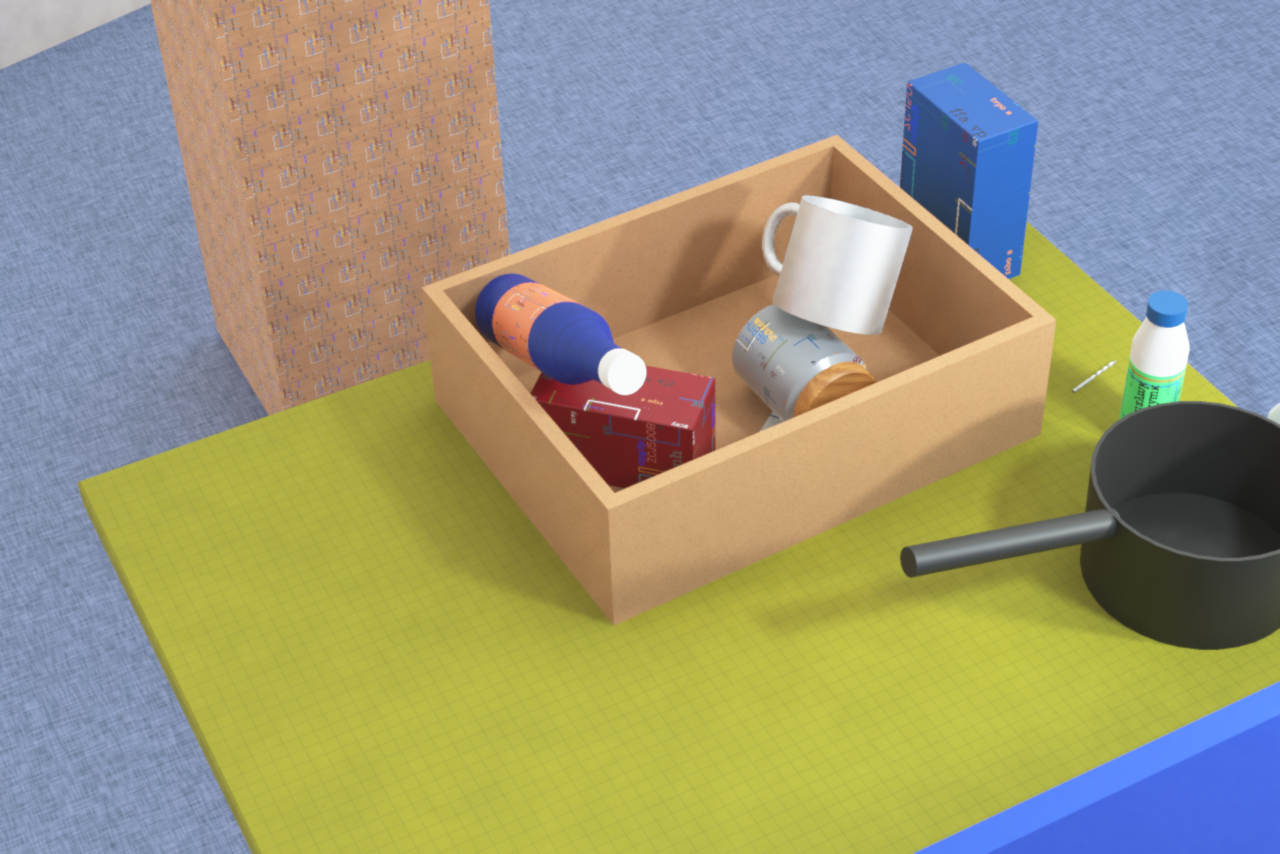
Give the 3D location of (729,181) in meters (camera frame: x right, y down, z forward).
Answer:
(0.076, -0.207, 1.800)

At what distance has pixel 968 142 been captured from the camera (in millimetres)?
1773

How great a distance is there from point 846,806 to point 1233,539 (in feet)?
1.307

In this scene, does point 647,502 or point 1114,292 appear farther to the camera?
point 1114,292

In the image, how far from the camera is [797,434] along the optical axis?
1569mm

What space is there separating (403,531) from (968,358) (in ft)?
1.500

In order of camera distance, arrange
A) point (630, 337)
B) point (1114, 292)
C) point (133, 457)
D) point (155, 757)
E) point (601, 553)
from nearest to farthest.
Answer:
point (601, 553)
point (630, 337)
point (155, 757)
point (133, 457)
point (1114, 292)

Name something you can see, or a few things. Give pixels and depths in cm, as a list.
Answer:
- box (635,422): 164.1 cm
- bottle (555,334): 158.9 cm

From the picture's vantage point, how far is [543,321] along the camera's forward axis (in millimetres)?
1605

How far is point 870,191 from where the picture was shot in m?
1.807

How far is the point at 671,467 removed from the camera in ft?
5.449

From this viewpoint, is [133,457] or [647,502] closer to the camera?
[647,502]

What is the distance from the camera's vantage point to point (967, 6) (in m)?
4.004

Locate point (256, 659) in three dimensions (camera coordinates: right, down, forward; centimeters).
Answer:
(-28.3, 17.1, 157.1)

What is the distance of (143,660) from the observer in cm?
282.8

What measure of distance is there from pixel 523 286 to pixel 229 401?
5.327 feet

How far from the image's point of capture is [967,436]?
1.681m

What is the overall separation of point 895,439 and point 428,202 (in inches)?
57.13
